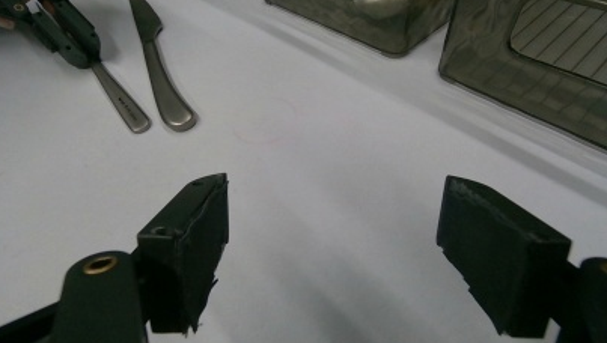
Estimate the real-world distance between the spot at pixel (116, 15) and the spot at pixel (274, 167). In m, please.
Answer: About 0.253 meters.
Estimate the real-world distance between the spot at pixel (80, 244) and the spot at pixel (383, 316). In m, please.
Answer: About 0.146 meters.
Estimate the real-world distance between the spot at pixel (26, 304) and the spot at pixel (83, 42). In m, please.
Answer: About 0.193 meters.
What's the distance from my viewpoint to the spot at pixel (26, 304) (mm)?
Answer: About 145 millimeters.
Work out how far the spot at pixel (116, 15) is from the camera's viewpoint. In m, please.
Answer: About 0.305 meters.
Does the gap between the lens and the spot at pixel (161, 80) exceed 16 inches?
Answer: No.
